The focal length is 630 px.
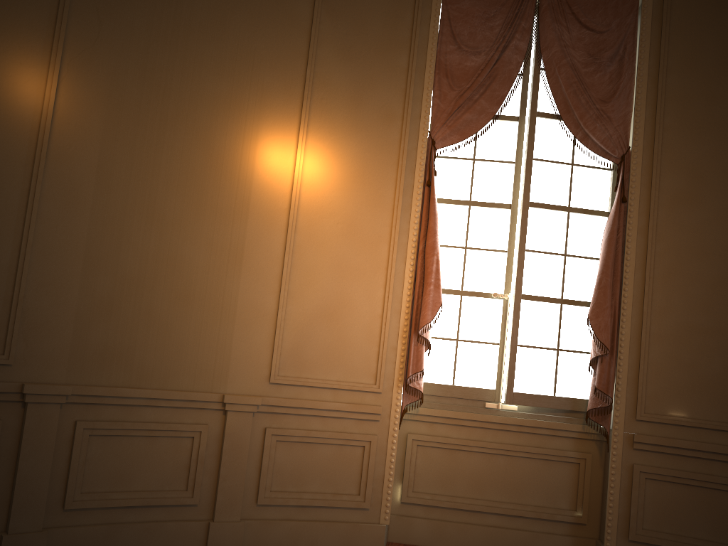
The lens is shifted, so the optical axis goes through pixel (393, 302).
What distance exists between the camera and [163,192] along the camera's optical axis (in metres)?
3.52

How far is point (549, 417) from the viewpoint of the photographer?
4.13 metres

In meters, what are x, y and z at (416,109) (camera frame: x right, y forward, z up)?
(0.16, 4.12, 1.26)

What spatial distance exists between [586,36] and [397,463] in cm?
310

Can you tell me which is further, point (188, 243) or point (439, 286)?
point (439, 286)

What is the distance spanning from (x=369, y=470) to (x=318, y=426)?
0.42m

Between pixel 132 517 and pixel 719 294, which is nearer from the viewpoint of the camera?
pixel 132 517

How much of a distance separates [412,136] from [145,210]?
1.72 m

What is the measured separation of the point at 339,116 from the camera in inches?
157

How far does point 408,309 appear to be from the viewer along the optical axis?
4.01 metres

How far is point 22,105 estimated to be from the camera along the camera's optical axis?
3076mm

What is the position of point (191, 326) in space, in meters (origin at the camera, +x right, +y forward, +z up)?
(-1.15, 3.58, -0.14)

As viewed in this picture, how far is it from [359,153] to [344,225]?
0.48 metres

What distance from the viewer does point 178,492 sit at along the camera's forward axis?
351cm

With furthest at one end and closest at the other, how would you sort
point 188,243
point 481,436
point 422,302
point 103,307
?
point 481,436
point 422,302
point 188,243
point 103,307

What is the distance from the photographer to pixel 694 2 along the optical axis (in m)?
4.01

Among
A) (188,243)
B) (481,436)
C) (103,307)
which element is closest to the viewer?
(103,307)

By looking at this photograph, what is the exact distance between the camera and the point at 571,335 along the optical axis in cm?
415

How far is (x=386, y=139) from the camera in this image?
407 cm

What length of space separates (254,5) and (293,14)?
244 mm

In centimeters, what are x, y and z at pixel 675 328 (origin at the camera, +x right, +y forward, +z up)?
(171, 382, -16)

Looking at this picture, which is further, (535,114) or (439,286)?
(535,114)

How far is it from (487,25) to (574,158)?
1.06m
